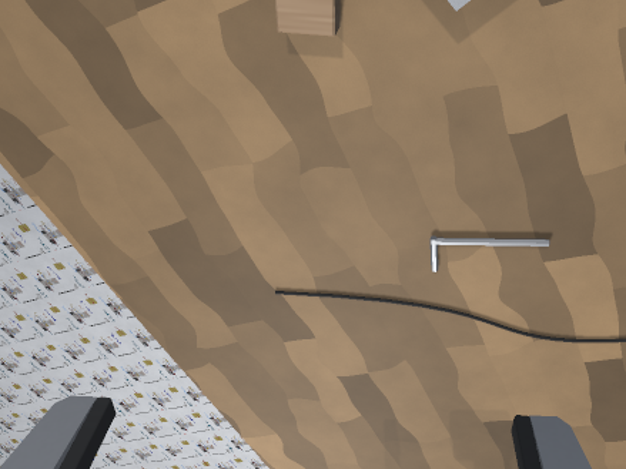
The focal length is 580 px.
Looking at this photo, what's the depth of the hex key seen at (479,241) (m)? Leave out the unit.
Answer: 0.419
What's the depth to the spot at (56,264) (m)? Leave out the unit.
Answer: 1.838
Work out whether the spot at (127,231) or the spot at (274,378) is the more distant one.
Answer: spot at (274,378)
1.4 meters — is the spot at (16,285) closer than that to the camera?
Answer: no
Range to the spot at (67,218) (m)? Leave out the unit.
Answer: 0.499
